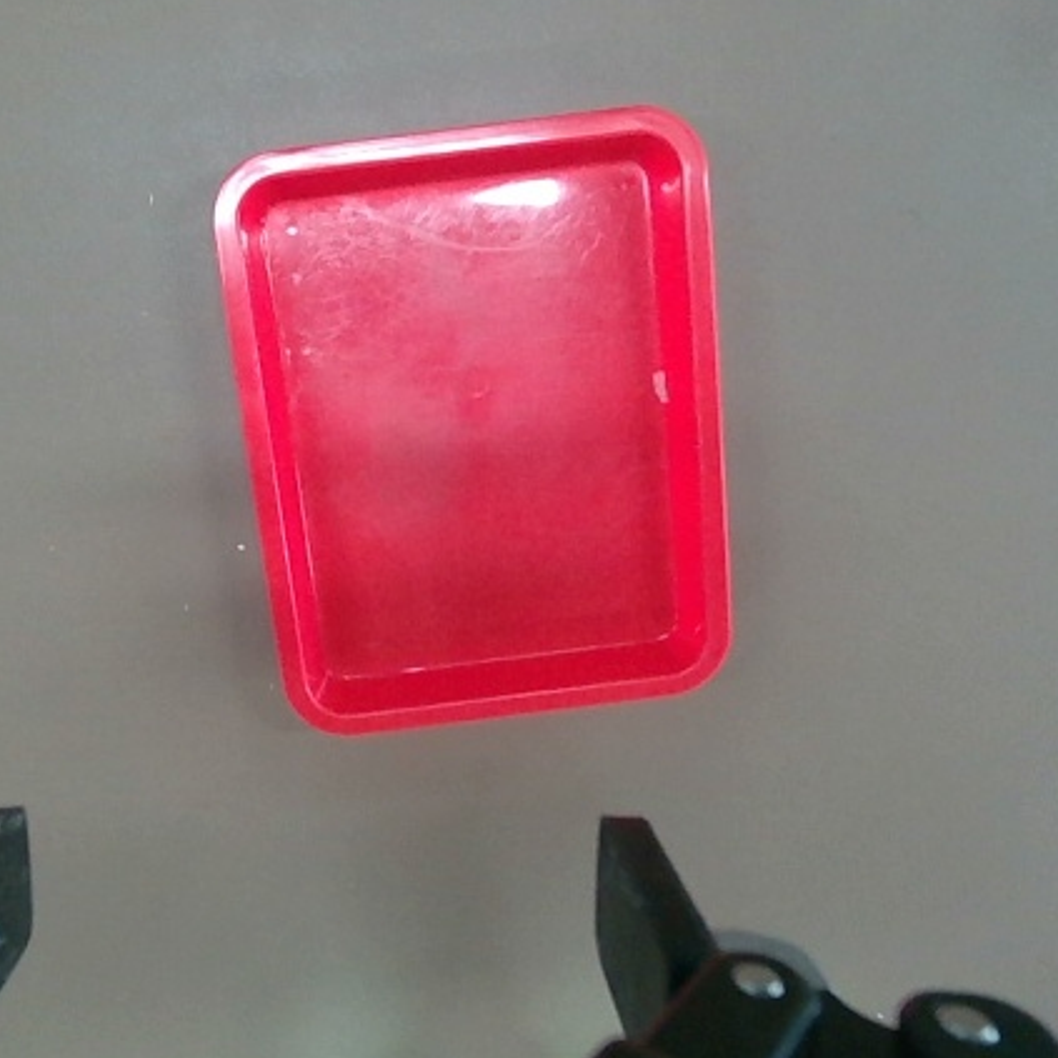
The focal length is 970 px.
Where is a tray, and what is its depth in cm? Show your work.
Position in the image: (471, 311)
Endpoints: (452, 130), (526, 710)
Span in the image = √((526 - 452)² + (710 - 130)²) = 585 px
True span ≈ 33.0 cm
Depth = focal length · true span / span in the image = 970 · 33.0 / 585 = 54.7 cm
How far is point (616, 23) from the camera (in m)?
0.52
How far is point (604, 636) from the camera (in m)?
0.59
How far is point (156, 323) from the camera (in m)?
0.55
